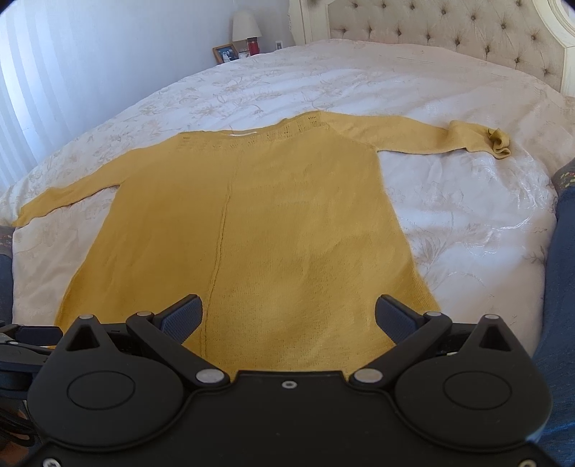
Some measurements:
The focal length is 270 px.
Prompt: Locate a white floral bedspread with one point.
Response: [449, 215]

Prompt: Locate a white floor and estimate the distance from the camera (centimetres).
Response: I don't see a white floor.

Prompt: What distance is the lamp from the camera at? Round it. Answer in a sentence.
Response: I'd say 138cm.

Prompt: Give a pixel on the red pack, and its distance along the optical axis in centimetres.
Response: I don't see any red pack in this image.

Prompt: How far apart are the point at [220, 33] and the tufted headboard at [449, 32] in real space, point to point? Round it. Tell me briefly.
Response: 152cm or so.

